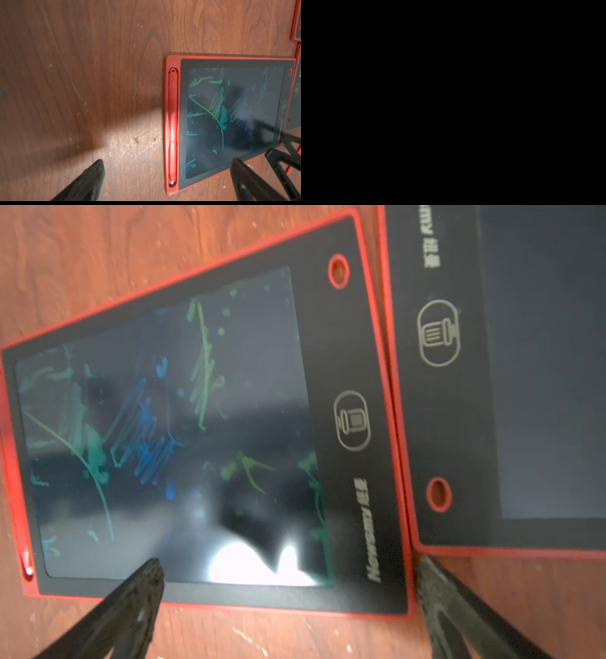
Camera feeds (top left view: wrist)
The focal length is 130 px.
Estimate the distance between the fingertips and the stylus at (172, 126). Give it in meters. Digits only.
0.038
